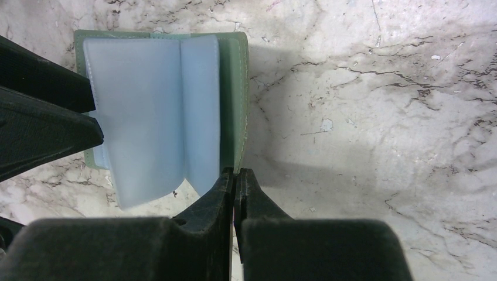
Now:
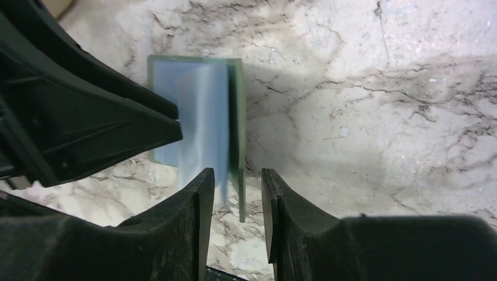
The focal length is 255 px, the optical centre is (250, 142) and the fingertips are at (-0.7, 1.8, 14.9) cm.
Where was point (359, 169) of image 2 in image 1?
[346, 170]
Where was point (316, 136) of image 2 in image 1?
[293, 131]
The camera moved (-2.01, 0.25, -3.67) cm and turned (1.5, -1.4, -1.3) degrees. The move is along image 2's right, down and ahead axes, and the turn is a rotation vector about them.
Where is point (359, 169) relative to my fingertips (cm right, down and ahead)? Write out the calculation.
Match in image 1: (346, 170)
Lens distortion: small
With the camera's turn undone = (346, 170) rotated by (-1.5, 1.4, 1.3) degrees = (353, 179)
Disparity in y = 179 - 169 = 10 px
Pixels from centre = 179 - 142 = 37 px
Depth = (focal length * move down - pixels from centre * move ahead) / disparity = (255 * 0.25 - 37 * (-3.67)) / 10 = (63.75 - (-135.79)) / 10 = 199.54 / 10 = 20.0 cm
Right of the camera = (x - centre x) * depth / focal length = (359 - 250) * 20.0 / 255 = 8.5 cm
Down from the camera = (y - centre y) * depth / focal length = (169 - 142) * 20.0 / 255 = 2.1 cm
Offset = (right, down, depth) - fingertips = (8.5, 2.1, 20.0) - (-0.7, 1.8, 14.9) = (9.2, 0.3, 5.1) cm
Between the fingers? no
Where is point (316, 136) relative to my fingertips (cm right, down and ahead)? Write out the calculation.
Match in image 1: (293, 131)
Lens distortion: small
With the camera's turn undone = (293, 131) rotated by (-1.5, 1.4, 1.3) degrees = (300, 139)
Disparity in x = 300 - 316 = -16 px
Pixels from centre = 300 - 250 = 50 px
Depth = (focal length * move right - pixels from centre * move ahead) / disparity = (255 * (-2.01) - 50 * (-3.67)) / (-16) = (-512.55 - (-183.5)) / (-16) = -329.05 / (-16) = 20.6 cm
Right of the camera = (x - centre x) * depth / focal length = (316 - 250) * 20.6 / 255 = 5.3 cm
Down from the camera = (y - centre y) * depth / focal length = (136 - 142) * 20.6 / 255 = -0.5 cm
Offset = (right, down, depth) - fingertips = (5.3, -0.5, 20.6) - (-0.7, 1.8, 14.9) = (6.0, -2.3, 5.7) cm
Between the fingers? no
